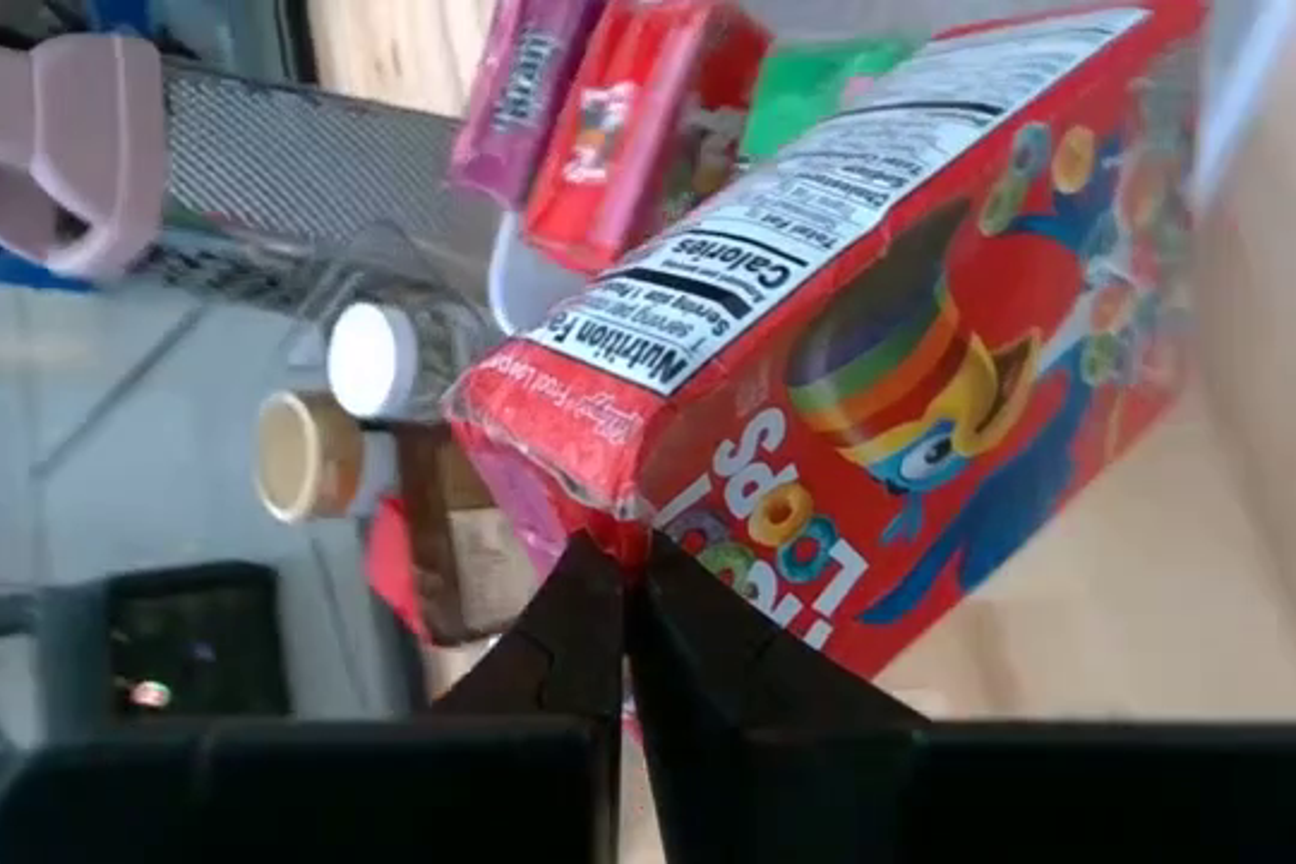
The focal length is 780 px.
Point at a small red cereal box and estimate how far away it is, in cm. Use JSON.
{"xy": [843, 382], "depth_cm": 11.5}
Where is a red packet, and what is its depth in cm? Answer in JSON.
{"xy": [656, 106], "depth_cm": 18.6}
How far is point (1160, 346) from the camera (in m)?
0.159
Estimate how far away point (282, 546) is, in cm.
232.5
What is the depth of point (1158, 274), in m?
0.152
